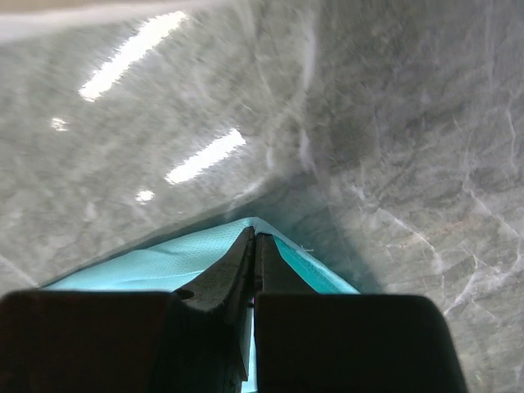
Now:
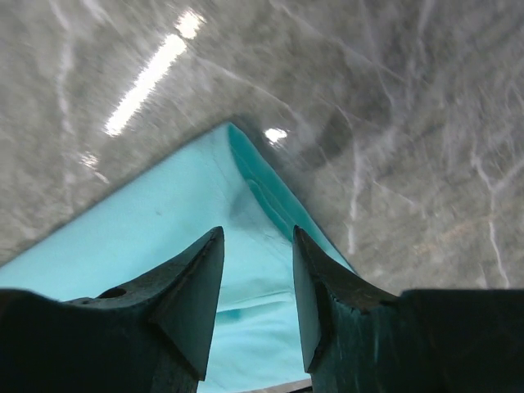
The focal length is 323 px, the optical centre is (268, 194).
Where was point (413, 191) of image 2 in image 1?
[499, 310]
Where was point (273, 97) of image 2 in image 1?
[425, 240]
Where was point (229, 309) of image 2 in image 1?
hidden
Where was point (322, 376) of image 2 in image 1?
on the gripper
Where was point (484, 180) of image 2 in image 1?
out of view
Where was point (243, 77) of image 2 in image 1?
[408, 225]
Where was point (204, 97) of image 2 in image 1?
[366, 231]
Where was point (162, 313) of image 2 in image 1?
on the gripper
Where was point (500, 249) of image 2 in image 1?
out of view
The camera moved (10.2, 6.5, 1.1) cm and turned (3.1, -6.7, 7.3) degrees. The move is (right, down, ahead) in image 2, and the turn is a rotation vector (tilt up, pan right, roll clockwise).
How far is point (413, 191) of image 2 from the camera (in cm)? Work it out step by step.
In image 1: (499, 310)
Lens distortion: small
Corrected for the turn = (499, 310) rotated by (-3.1, 6.7, -7.3) degrees = (584, 306)
Parallax in x = 584 − 413 = 171 px
Pixels from centre = 584 − 268 = 316 px
Depth = (focal length × move right − pixels from centre × move ahead) / parallax = (323 × 10.2 − 316 × 1.1) / 171 = (3294.6 − 347.6) / 171 = 2947 / 171 = 17.2 cm
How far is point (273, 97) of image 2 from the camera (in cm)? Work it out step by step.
In image 1: (425, 240)
Lens distortion: small
Corrected for the turn = (425, 240) rotated by (-3.1, 6.7, -7.3) degrees = (482, 237)
Parallax in x = 482 − 273 = 209 px
Pixels from centre = 482 − 268 = 214 px
Depth = (focal length × move right − pixels from centre × move ahead) / parallax = (323 × 10.2 − 214 × 1.1) / 209 = (3294.6 − 235.4) / 209 = 3059.2 / 209 = 14.6 cm
